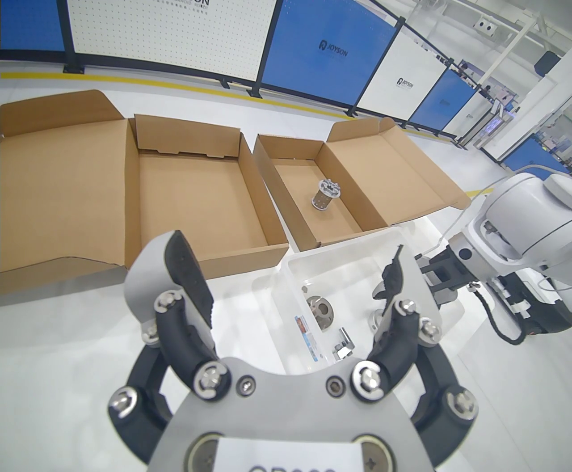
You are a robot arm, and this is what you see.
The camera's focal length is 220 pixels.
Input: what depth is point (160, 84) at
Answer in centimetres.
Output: 136.1 centimetres.
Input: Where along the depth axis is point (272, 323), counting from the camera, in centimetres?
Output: Its depth is about 33.0 centimetres.
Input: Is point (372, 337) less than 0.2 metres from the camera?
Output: No.
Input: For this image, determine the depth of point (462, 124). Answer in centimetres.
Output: About 325.6 centimetres from the camera.
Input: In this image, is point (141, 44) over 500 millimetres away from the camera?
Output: Yes.
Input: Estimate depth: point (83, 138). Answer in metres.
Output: 0.328 metres.
